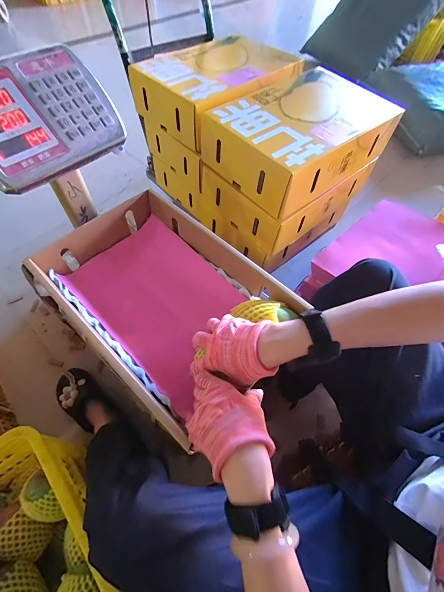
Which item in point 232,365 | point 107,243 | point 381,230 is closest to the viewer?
point 232,365

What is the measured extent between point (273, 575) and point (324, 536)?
18.2 centimetres

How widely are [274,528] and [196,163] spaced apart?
78.4 cm

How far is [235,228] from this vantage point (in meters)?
0.78

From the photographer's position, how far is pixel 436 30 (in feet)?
5.45

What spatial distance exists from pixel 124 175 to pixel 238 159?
0.87 meters

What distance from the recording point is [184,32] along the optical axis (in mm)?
1831

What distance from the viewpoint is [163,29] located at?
2.02m

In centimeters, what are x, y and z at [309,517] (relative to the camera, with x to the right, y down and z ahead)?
(11.9, 29.9, 37.3)

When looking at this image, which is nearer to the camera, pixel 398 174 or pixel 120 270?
pixel 120 270

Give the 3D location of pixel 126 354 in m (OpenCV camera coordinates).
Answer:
(-0.154, 0.094, 0.446)

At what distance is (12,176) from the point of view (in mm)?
408

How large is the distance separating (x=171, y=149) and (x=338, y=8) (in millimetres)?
1743

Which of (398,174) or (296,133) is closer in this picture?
(296,133)

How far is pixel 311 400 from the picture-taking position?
806mm

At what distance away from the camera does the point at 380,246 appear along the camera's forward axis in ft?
2.44

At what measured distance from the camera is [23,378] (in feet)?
3.07

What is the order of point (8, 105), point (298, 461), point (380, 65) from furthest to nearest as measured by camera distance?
1. point (380, 65)
2. point (298, 461)
3. point (8, 105)

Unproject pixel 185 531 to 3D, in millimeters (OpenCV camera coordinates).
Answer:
(-40, 264, 309)

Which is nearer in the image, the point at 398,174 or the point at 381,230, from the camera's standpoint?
the point at 381,230

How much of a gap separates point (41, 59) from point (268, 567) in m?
0.71

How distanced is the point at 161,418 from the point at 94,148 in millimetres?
442

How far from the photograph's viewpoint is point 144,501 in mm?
337
